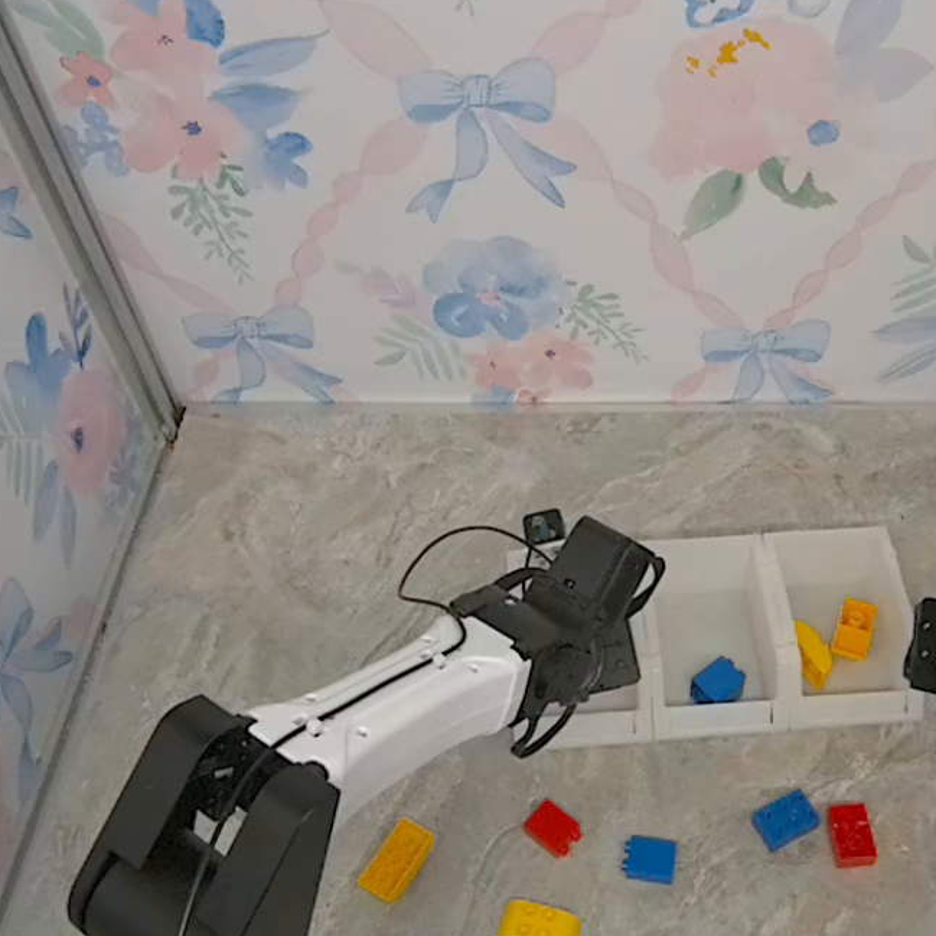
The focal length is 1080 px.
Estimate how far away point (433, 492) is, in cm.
115.6
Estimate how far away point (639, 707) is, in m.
0.942
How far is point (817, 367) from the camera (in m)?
1.229
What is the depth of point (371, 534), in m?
1.121
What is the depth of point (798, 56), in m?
0.949
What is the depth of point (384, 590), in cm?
107.5
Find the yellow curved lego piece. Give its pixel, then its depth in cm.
(815, 648), 100.2 cm
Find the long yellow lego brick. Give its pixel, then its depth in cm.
(410, 844), 89.0 cm
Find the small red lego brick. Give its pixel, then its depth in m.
(554, 827), 0.916 m
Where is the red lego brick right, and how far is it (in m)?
(854, 847), 0.891 m
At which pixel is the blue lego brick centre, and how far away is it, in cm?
(645, 858), 90.6 cm
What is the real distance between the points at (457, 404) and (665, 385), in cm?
24.2
